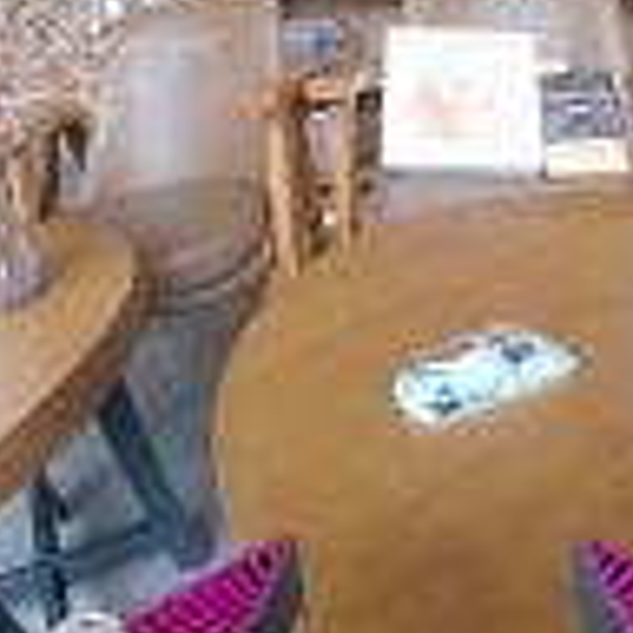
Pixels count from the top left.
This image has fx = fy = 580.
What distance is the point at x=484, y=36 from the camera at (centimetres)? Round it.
About 98 centimetres.

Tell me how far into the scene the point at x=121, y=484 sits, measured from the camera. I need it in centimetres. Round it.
About 107 centimetres.

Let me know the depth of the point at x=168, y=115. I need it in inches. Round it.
About 47 inches.

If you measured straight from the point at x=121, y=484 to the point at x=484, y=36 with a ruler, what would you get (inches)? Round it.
About 44 inches.

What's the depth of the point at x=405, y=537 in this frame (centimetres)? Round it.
About 26 centimetres.

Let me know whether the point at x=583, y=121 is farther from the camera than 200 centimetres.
No.

